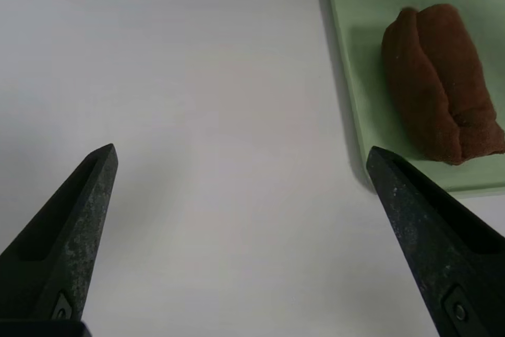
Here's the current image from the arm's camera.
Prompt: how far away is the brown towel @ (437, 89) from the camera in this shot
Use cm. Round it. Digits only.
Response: 26

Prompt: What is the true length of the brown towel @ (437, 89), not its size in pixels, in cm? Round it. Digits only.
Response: 13

